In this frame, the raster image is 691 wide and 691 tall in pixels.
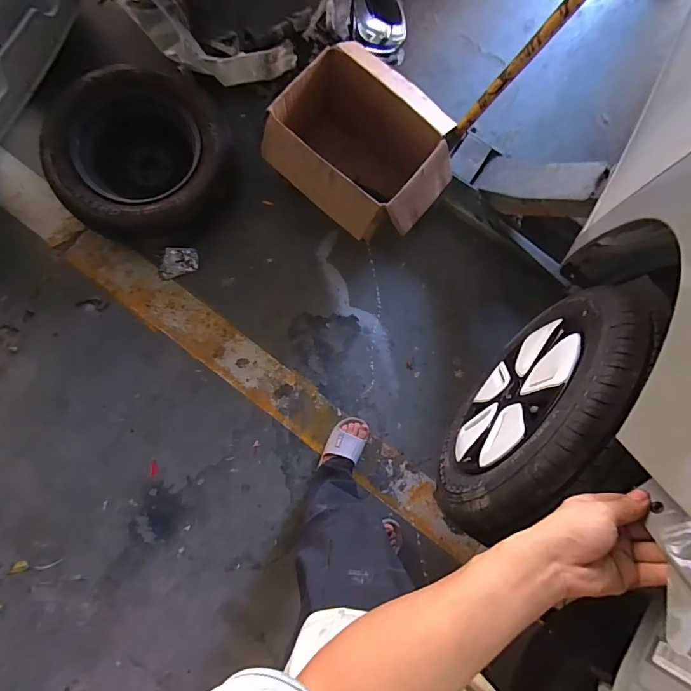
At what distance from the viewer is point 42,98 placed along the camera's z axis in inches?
45.01

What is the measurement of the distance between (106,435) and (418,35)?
1686 millimetres

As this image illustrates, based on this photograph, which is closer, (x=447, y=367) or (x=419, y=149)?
(x=419, y=149)

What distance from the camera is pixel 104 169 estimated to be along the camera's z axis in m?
1.13

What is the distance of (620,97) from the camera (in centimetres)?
146.3

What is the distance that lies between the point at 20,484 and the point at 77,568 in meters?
0.28

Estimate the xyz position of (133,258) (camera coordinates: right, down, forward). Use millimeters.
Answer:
(-635, -261, 1197)

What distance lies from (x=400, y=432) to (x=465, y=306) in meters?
0.48

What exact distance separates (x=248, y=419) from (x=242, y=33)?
1.20 m

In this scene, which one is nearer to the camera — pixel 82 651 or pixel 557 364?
pixel 557 364

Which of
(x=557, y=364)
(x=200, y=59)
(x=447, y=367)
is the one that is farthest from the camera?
(x=447, y=367)

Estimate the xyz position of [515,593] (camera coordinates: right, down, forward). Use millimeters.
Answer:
(141, 206, 333)

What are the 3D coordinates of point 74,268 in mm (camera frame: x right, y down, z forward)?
(-797, -227, 1179)

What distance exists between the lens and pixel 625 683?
22.24 inches

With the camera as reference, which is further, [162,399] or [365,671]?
[162,399]

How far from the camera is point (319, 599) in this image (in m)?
0.49

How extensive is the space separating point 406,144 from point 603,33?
108.6 cm

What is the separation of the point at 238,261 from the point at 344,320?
1.228 feet

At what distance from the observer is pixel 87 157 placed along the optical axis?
43.16 inches

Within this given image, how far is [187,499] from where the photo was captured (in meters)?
1.15

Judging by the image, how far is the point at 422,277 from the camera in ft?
4.27

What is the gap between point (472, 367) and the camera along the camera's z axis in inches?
49.89

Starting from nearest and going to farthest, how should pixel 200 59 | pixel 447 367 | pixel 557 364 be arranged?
pixel 557 364, pixel 200 59, pixel 447 367
